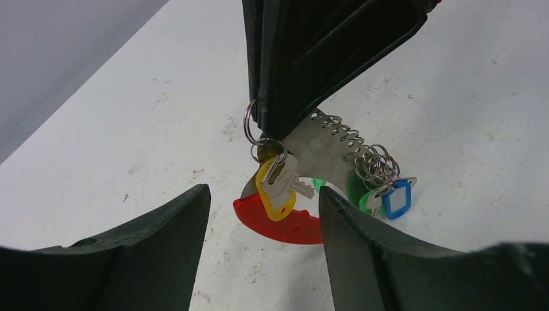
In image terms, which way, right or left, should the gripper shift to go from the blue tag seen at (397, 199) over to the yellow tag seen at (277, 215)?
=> Left
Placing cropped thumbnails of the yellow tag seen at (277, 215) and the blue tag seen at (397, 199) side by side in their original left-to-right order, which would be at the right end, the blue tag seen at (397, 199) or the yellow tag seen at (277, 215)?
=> The blue tag
